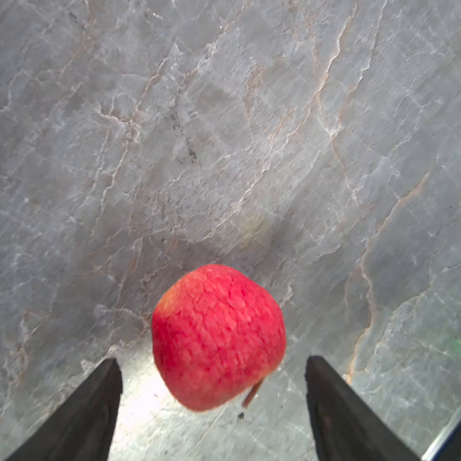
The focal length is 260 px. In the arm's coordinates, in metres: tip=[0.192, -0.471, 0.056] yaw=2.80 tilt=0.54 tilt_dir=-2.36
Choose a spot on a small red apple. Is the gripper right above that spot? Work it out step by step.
Small red apple: pixel (217, 317)
Going straight down, the gripper lands at: (203, 376)
Gap right in the image ~ 0.003 m
Gap up in the image ~ 0.022 m
Image right, in the arm's axes = (cos(yaw), sin(yaw)) = (cos(2.80), sin(2.80)) = (-0.942, 0.335)
Image up, in the arm's axes = (-sin(yaw), cos(yaw)) = (-0.335, -0.942)
Move = gap right * image right + gap up * image up = 0.003 * (-0.942, 0.335) + 0.022 * (-0.335, -0.942) = (-0.010, -0.020) m
Goal = tip + move = (0.192, -0.471) + (-0.010, -0.020) = (0.182, -0.491) m
Distance to move = sqrt((-0.010)**2 + (-0.020)**2) = 0.022 m
Lined up (within 0.02 m)? 0.022 >= 0.02, so no
